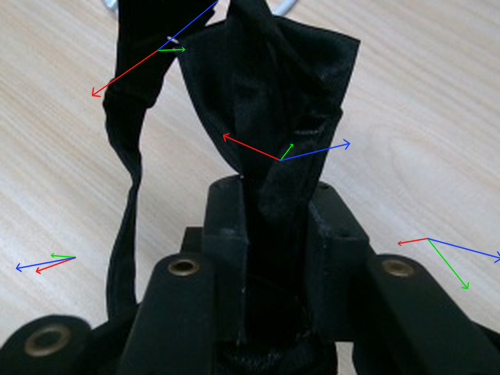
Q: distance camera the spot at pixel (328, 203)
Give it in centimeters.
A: 8.8
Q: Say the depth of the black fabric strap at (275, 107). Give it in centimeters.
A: 8.3
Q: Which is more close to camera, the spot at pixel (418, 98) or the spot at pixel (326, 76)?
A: spot at pixel (326, 76)
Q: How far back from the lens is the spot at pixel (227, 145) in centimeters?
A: 9.6
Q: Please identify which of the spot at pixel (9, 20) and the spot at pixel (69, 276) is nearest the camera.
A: spot at pixel (69, 276)
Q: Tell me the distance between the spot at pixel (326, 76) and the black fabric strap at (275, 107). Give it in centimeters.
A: 1.3
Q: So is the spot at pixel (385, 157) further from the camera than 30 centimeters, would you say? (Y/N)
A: N.
